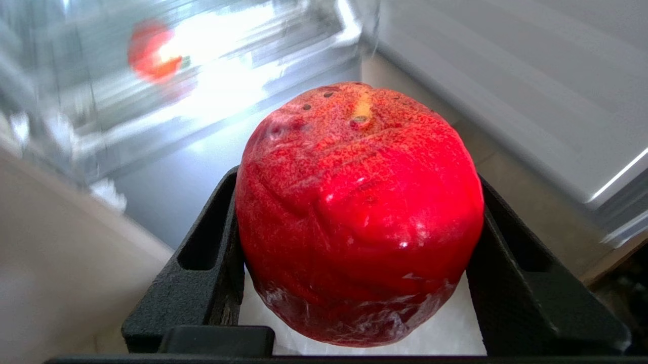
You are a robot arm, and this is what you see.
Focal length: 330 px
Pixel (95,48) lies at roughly 20.7 in from the camera.
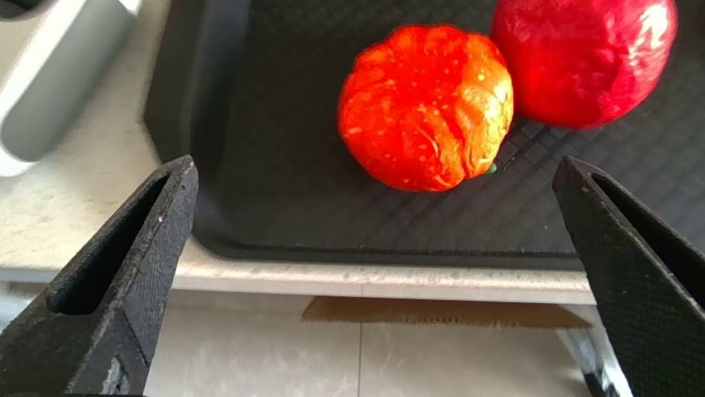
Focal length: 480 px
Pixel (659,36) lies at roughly 7.5 in from the camera.
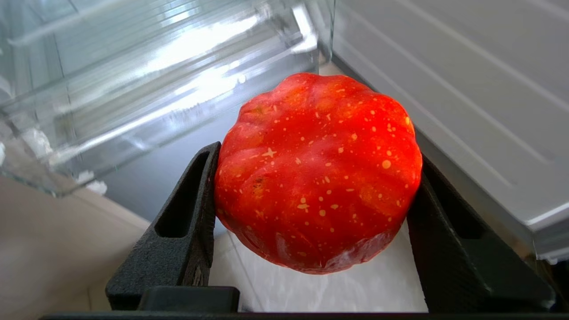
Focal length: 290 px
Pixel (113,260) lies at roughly 39.6 in from the camera.
